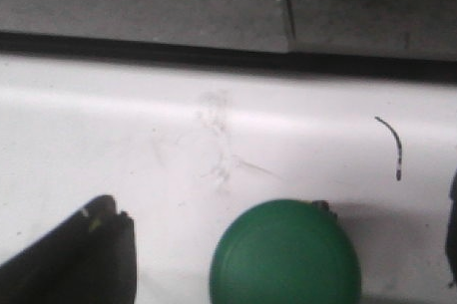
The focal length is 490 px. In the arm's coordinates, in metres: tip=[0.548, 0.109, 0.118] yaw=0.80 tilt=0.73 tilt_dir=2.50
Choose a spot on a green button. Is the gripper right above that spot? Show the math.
Green button: at (285, 271)
Spot straight below the gripper: (294, 231)
Error right in the image ≈ -0.002 m
Error up in the image ≈ -0.009 m
Image right, in the arm's axes = (cos(yaw), sin(yaw)) = (cos(0.80), sin(0.80)) = (0.697, 0.717)
Image up, in the arm's axes = (-sin(yaw), cos(yaw)) = (-0.717, 0.697)
Move = error right × image right + error up × image up = -0.002 × (0.697, 0.717) + (-0.009) × (-0.717, 0.697) = (0.005, -0.008) m
Goal = tip + move = (0.548, 0.109) + (0.005, -0.008) = (0.553, 0.101) m
Length of the move = √(0.005² + (-0.008)²) = 0.009 m
Lined up (within 0.02 m)? 0.009 < 0.02, so yes
